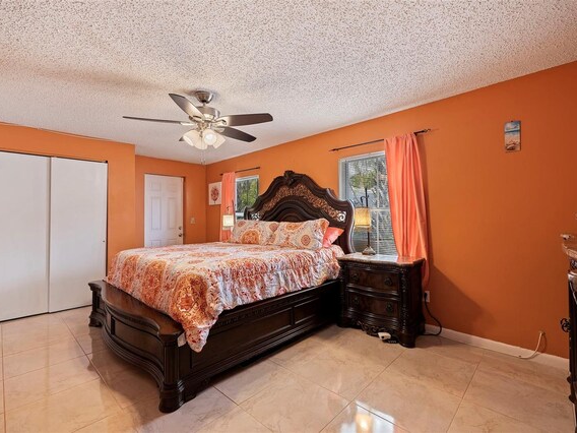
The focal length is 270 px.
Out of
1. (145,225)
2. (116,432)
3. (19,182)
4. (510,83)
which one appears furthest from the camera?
(145,225)

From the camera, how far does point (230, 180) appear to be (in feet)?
17.8

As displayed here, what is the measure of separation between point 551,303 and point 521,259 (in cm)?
39

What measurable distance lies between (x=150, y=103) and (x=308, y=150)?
2.19 m

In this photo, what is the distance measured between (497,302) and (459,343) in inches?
21.3

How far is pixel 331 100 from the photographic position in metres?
2.92

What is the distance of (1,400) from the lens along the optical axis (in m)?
1.88

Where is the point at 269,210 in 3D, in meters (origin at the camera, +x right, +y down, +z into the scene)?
(-0.30, -0.09, 4.36)

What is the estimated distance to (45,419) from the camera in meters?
1.70

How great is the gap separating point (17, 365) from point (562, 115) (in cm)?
504

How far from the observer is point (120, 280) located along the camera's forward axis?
9.14 feet

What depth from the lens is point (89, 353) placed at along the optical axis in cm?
254

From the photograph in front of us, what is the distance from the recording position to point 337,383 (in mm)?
2066

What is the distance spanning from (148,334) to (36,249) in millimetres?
2792

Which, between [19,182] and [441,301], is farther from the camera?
[19,182]

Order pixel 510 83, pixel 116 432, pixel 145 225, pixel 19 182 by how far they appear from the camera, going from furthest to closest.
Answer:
pixel 145 225 > pixel 19 182 > pixel 510 83 > pixel 116 432

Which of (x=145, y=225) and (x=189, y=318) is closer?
(x=189, y=318)

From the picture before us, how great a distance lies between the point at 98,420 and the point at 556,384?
3.16 m

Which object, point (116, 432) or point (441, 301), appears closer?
point (116, 432)

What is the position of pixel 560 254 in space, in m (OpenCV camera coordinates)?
(2.24, 0.31, 2.29)

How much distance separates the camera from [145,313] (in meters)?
2.11

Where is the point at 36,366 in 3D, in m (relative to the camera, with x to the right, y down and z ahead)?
(-2.15, 1.27, 2.32)

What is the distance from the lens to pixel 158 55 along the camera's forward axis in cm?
207
